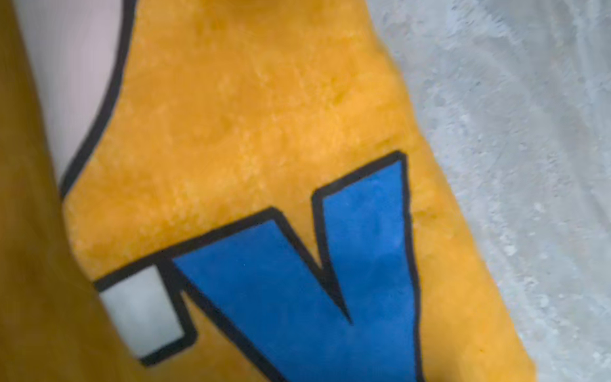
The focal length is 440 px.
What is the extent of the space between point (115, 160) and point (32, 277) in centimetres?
6.0

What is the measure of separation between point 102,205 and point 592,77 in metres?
0.210

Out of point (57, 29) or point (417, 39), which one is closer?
point (57, 29)

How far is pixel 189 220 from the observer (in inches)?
3.41

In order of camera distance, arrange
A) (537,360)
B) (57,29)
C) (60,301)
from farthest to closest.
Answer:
(537,360) > (60,301) > (57,29)

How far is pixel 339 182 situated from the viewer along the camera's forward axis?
0.094 meters

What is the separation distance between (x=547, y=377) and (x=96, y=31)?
184 mm

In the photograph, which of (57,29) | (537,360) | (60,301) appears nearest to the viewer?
(57,29)

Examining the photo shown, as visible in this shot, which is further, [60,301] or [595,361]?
[595,361]

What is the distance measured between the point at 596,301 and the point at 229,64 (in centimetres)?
17.6

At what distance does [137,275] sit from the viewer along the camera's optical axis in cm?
8.5

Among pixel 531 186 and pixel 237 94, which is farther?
pixel 531 186

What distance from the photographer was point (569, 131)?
0.185m

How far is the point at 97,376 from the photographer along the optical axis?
12.7cm

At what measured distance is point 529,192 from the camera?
0.577ft

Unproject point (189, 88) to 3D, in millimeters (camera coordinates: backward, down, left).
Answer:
(-90, -19, 22)

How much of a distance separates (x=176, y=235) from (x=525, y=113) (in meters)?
0.157

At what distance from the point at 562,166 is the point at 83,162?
181mm

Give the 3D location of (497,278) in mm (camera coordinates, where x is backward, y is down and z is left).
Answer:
(-167, 33, -77)

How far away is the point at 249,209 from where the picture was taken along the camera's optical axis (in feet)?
0.288

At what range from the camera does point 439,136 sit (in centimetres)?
17.0

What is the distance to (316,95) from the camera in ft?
0.325

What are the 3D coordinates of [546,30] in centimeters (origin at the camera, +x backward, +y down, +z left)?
(-19.1, -6.9, -11.1)
